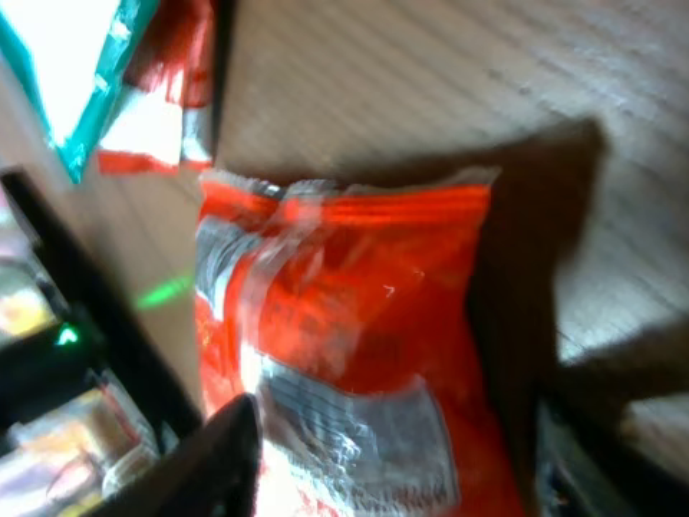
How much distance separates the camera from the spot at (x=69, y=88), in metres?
0.121 m
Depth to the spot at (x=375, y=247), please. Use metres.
0.079 m
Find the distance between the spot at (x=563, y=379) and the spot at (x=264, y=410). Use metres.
0.057 m
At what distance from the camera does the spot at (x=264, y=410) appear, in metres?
0.092 m
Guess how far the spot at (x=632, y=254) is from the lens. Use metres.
0.065 m
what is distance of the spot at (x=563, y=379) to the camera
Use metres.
0.084 m
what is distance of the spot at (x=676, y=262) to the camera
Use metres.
0.061 m
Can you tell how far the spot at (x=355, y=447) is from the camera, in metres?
0.080 m
